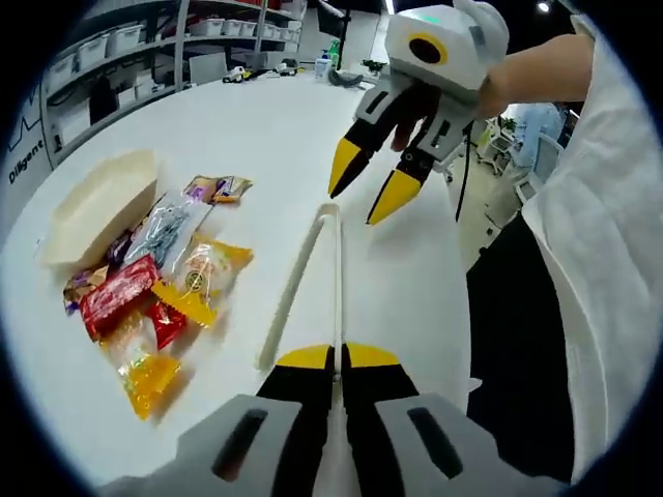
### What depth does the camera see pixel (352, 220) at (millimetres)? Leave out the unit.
208

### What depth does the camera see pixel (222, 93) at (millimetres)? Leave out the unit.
574

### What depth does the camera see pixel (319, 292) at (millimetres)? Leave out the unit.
152

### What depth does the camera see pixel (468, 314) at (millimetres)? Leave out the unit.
160

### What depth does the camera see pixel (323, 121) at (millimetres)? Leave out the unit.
397

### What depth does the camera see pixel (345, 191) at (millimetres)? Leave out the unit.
238

